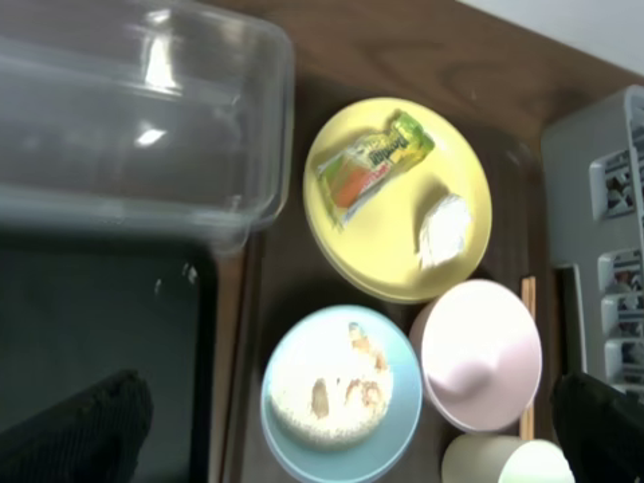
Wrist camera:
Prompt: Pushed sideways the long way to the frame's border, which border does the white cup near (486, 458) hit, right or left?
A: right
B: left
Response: B

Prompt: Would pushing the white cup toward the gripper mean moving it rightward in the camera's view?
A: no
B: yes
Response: A

